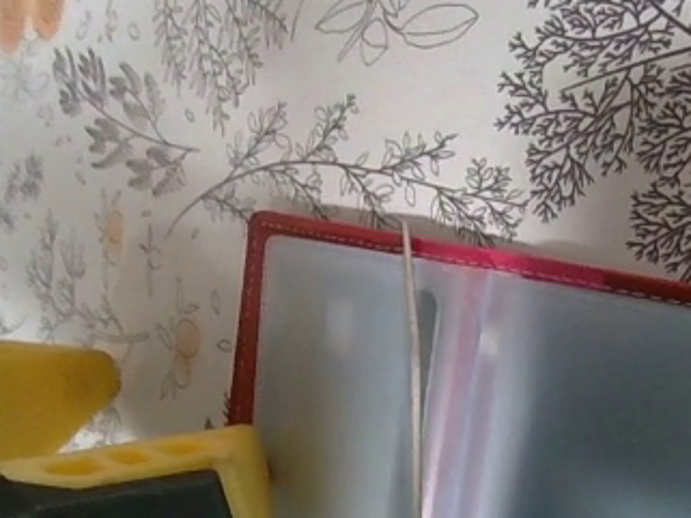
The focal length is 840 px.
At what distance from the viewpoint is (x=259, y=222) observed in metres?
0.206

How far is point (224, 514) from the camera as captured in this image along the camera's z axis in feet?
0.504

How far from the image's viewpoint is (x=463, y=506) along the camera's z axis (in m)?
0.149

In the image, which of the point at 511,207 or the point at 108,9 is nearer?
the point at 511,207

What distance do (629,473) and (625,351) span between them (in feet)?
0.063

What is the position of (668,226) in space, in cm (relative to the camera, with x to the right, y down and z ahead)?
(5.1, -0.5, 13.0)

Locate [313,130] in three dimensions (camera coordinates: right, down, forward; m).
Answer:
(-0.007, -0.030, 0.201)

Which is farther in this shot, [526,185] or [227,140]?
[227,140]

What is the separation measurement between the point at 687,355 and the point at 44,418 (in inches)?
7.59

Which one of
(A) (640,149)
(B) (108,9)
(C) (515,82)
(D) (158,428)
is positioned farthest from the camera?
(B) (108,9)

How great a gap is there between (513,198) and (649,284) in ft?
0.116

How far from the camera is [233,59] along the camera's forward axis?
229 mm

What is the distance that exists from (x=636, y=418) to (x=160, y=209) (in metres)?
0.169

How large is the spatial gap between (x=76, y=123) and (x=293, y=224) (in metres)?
0.142

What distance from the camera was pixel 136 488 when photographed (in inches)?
5.62

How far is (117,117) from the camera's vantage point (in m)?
0.280

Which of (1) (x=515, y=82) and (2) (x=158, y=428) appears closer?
(1) (x=515, y=82)

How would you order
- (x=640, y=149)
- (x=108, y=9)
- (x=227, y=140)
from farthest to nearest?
1. (x=108, y=9)
2. (x=227, y=140)
3. (x=640, y=149)

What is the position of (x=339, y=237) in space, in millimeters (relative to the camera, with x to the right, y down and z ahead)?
(-1, -4, 184)

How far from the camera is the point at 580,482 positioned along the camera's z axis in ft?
0.433

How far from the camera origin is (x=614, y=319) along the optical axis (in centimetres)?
12.9

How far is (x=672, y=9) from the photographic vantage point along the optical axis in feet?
0.433
